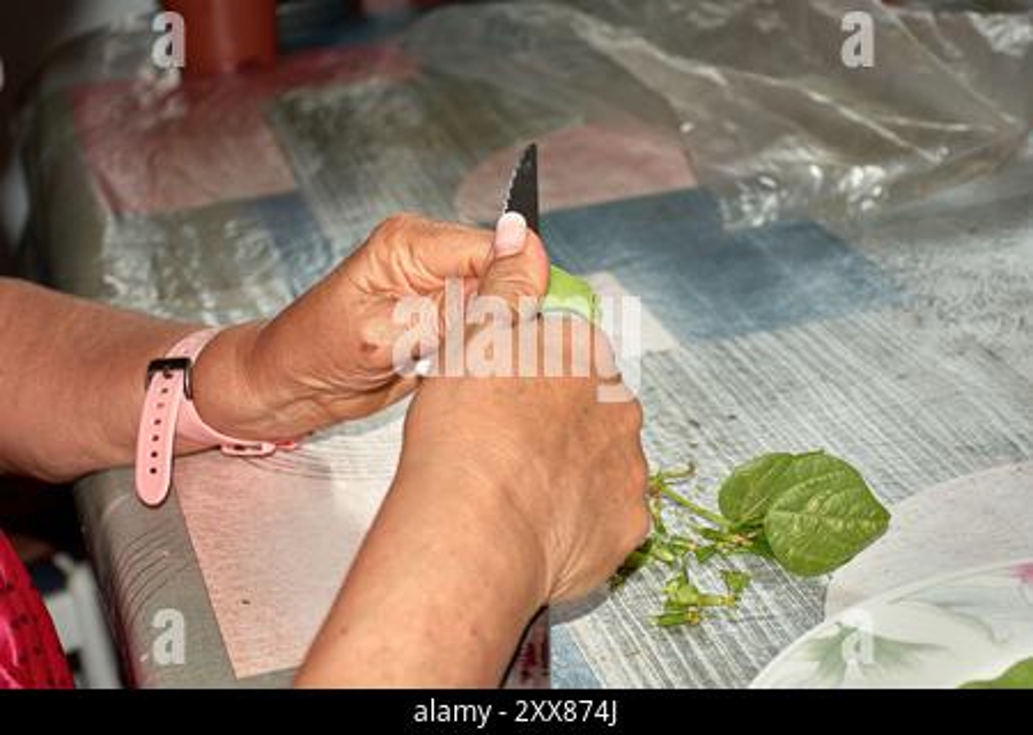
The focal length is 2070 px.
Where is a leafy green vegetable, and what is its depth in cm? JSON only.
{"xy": [756, 524], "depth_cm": 79.9}
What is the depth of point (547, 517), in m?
0.722
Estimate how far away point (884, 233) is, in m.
1.033
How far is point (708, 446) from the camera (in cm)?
86.6
